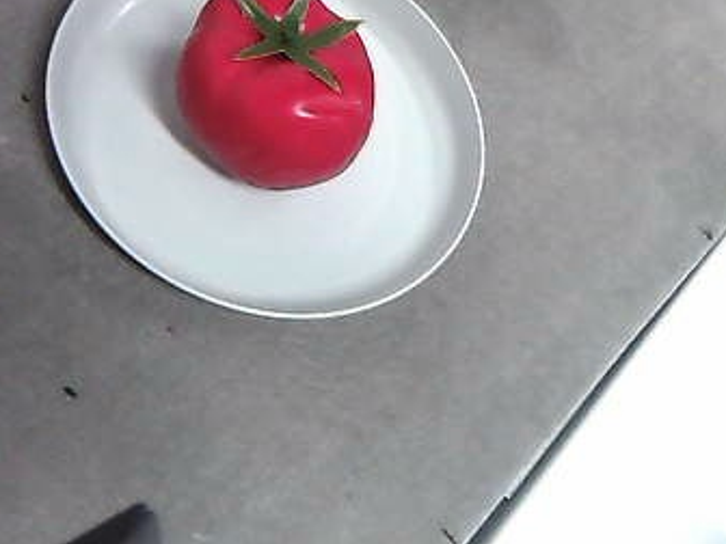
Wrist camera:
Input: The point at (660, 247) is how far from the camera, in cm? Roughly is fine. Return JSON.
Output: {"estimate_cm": 49}
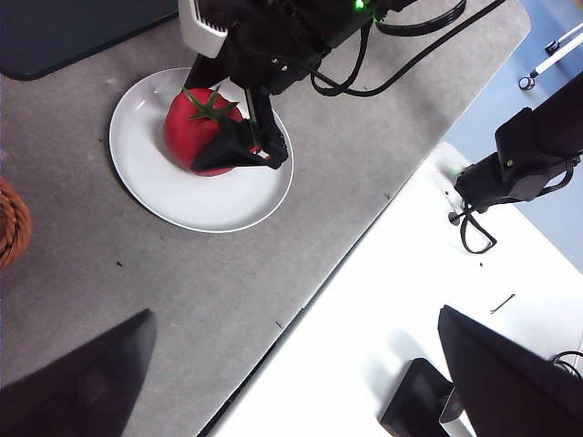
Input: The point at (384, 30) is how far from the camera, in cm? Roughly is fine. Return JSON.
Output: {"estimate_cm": 34}
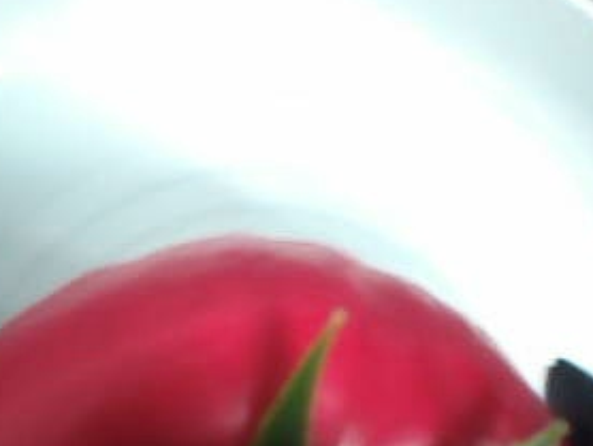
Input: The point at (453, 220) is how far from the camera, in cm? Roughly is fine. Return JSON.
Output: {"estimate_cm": 17}
